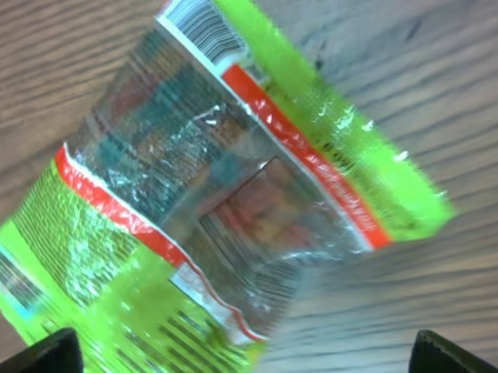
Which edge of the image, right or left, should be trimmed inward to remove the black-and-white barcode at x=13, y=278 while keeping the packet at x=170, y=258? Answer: left
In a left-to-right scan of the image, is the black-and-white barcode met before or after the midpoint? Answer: before
